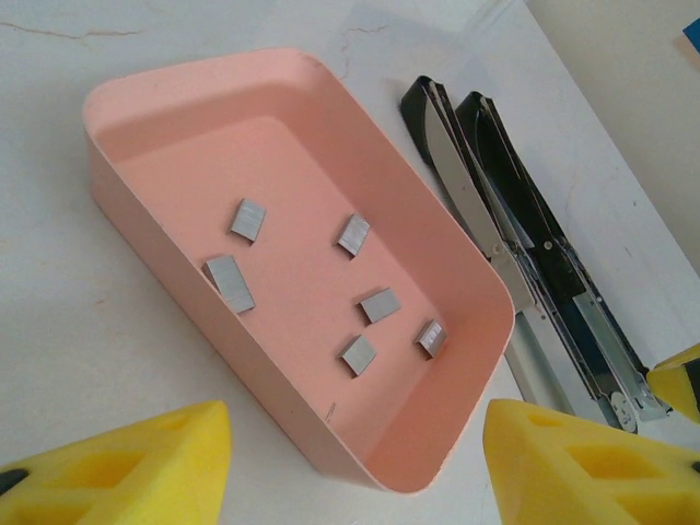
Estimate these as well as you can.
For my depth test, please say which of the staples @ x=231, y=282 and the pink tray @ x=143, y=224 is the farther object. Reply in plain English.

Depth comparison of the staples @ x=231, y=282 and the pink tray @ x=143, y=224: the farther is the staples.

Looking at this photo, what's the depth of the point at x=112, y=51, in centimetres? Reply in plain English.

The point at x=112, y=51 sits 20.6 centimetres from the camera.

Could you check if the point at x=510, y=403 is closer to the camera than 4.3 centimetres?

nope

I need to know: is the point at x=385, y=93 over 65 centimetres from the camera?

nope

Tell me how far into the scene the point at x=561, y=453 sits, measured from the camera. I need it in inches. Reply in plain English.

The point at x=561, y=453 appears at a camera distance of 2.6 inches.

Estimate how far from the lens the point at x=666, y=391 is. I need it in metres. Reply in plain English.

The z-distance from the camera to the point at x=666, y=391 is 0.263 metres.

